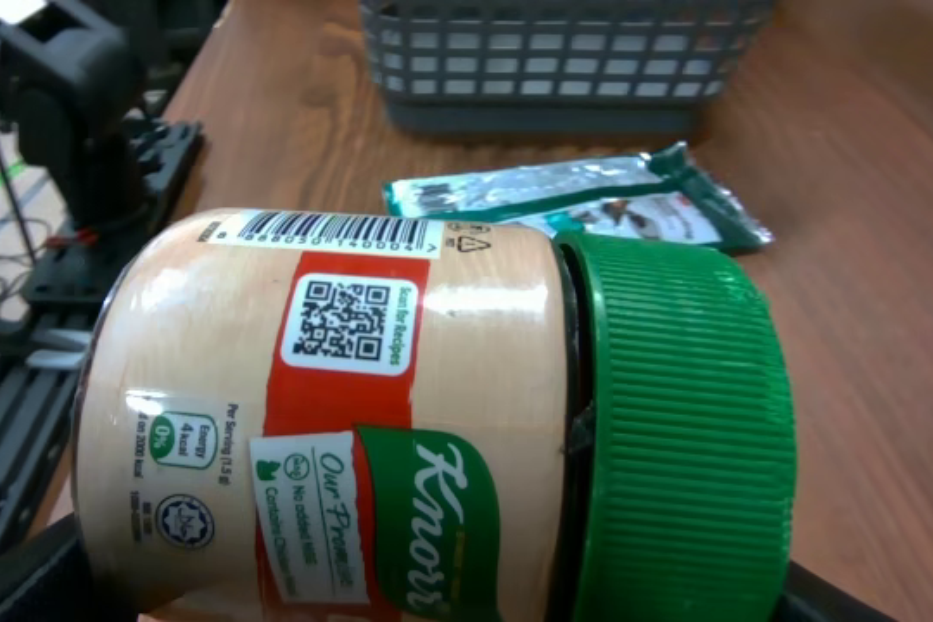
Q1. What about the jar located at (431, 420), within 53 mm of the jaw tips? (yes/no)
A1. Yes.

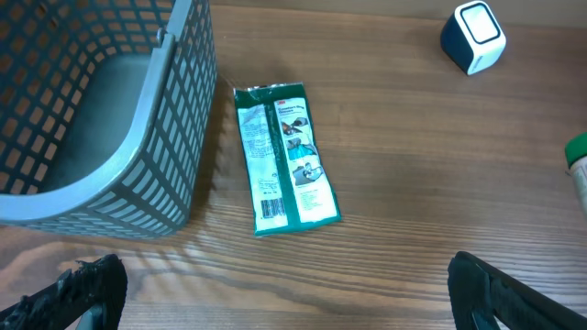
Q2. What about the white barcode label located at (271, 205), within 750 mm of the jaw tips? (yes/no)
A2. Yes.

